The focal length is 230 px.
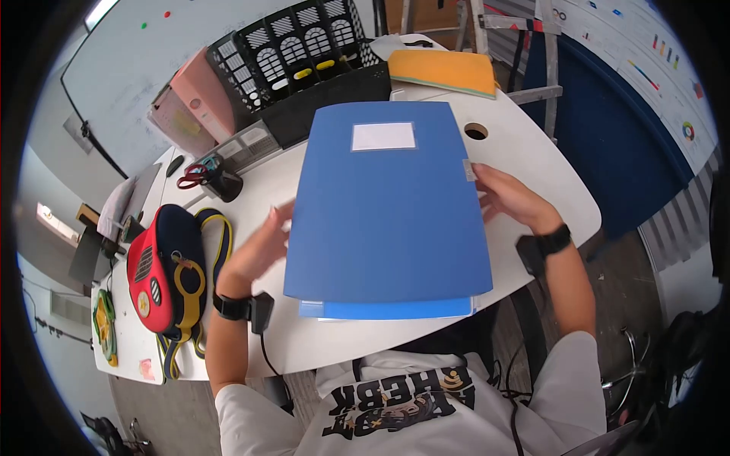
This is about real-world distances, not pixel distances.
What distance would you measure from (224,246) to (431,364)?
491 mm

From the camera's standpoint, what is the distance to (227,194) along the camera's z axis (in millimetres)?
498

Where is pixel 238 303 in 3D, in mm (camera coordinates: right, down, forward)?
(-199, 118, 290)

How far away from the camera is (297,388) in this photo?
0.936m

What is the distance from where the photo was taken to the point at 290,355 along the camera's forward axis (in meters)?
0.346

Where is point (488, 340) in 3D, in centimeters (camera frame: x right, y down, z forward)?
(30.3, 30.8, 50.5)

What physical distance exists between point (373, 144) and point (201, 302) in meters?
0.485

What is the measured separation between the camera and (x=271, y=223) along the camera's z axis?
0.867ft

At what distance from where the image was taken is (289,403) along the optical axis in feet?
1.111

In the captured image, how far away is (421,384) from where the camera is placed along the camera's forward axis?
0.312 meters

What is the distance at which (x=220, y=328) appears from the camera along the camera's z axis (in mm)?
271

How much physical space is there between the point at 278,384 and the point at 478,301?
0.422 m

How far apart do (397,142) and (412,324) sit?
0.277 meters

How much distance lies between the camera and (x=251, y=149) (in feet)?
1.691

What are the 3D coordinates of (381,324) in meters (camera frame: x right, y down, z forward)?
(0.013, 0.161, 0.348)

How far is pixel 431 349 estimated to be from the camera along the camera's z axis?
428 mm

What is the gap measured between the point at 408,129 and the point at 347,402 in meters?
0.453

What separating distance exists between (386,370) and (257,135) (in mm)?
561
